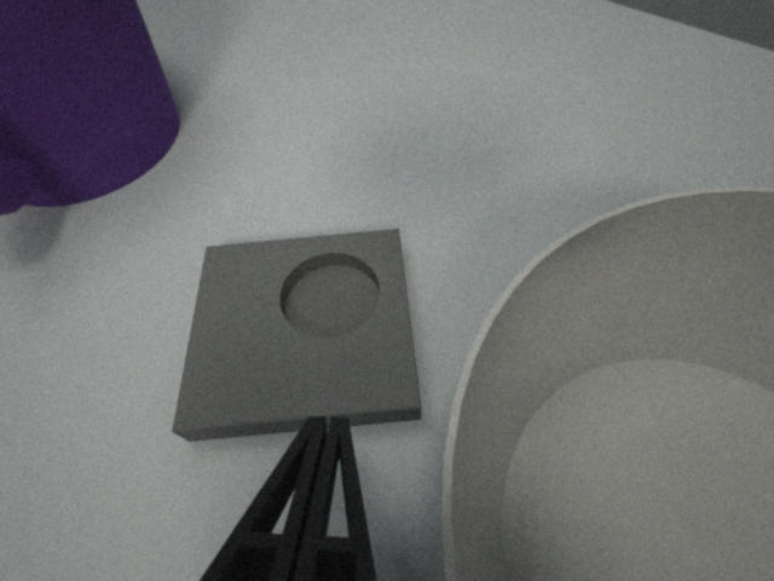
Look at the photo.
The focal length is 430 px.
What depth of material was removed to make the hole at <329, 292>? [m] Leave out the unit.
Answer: 0.007
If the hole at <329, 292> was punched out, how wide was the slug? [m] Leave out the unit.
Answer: 0.031
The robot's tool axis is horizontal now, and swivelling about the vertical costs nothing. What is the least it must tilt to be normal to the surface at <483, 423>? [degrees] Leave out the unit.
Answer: 20
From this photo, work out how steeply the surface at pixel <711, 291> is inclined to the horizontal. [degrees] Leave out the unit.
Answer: 69
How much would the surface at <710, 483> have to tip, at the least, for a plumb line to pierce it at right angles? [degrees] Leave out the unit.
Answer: 0
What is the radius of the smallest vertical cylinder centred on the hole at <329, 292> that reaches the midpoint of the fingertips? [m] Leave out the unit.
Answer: 0.050
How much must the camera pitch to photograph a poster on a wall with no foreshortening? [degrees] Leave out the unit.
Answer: 57
